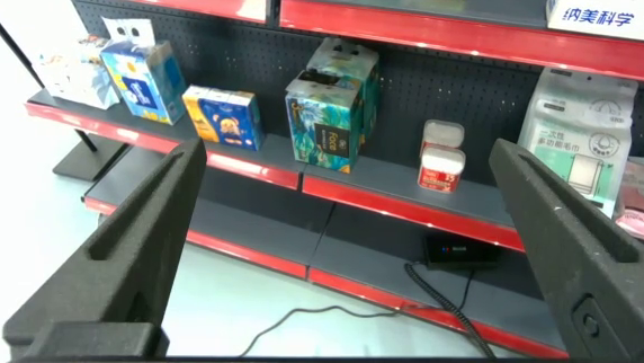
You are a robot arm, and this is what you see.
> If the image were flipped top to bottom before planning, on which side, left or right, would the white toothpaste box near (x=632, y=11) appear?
Right.
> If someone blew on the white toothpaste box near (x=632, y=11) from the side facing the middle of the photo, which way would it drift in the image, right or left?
Right.
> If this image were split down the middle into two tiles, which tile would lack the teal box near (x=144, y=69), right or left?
Right.
